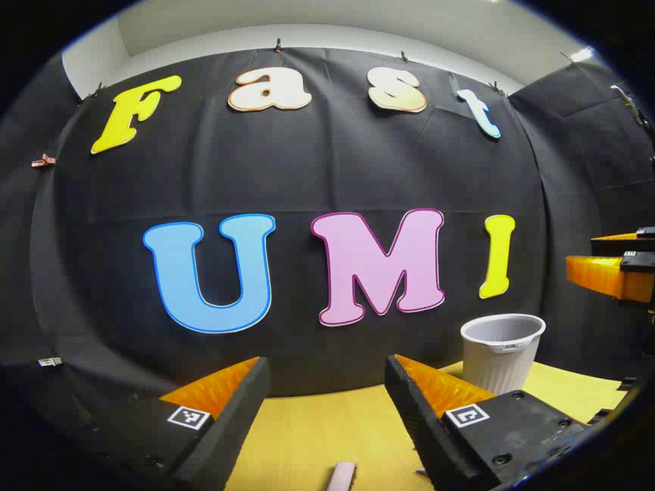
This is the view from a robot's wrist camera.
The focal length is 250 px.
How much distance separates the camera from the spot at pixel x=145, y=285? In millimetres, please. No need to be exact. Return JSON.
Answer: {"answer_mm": 433}
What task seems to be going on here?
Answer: A gripper seems to be reaching toward a small pinkish object, perhaps to pick it up.
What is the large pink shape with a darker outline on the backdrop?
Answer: A letter M
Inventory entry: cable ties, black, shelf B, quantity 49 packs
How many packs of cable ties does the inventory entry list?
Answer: The entry lists 49 packs of cable ties.
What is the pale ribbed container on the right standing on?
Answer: It is standing on the yellowish table.
